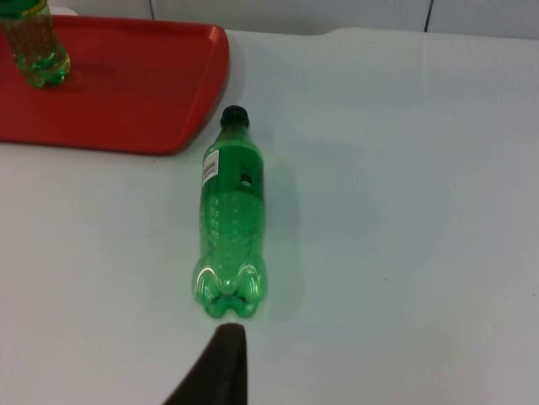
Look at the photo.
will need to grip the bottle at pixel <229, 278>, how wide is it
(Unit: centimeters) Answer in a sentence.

My estimate is 5.7 cm.

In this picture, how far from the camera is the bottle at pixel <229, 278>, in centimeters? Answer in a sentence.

It's 40.7 cm away.

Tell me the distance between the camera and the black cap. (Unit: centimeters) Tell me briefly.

Around 54.7 cm.

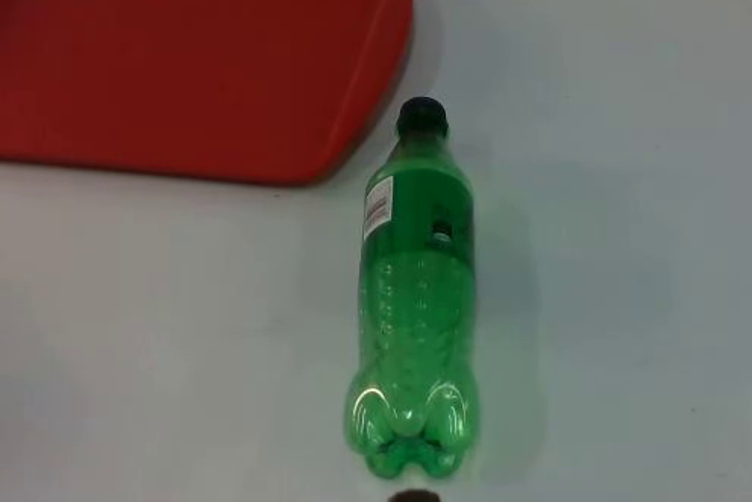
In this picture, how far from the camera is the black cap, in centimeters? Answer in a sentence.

It's 54.6 cm away.

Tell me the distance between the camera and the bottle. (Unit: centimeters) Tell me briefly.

Around 40.8 cm.

